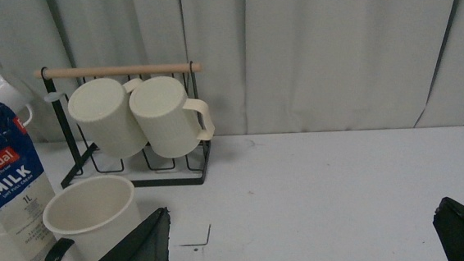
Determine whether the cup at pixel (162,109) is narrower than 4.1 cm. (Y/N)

N.

